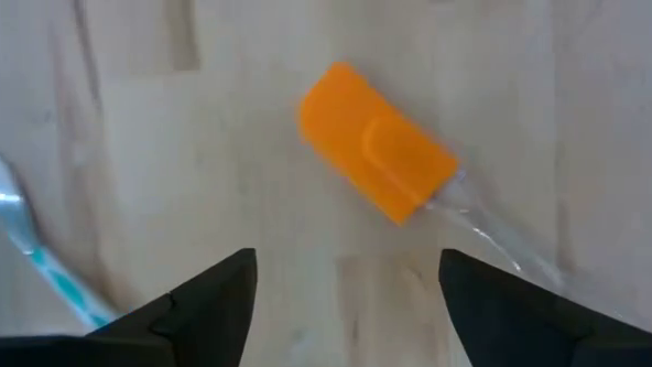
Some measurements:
Were the teal-handled utensil at (11,226) and the orange spatula at (376,140) swapped, would the camera then see the orange spatula at (376,140) to the left or right of the teal-handled utensil at (11,226)?
left
Reading this photo right to left, which comes first, the teal-handled utensil at (11,226) or the orange spatula at (376,140)?
the orange spatula
Which of the teal-handled utensil at (11,226) or the orange spatula at (376,140) sits with a smaller gap to the image's upper border?
the orange spatula
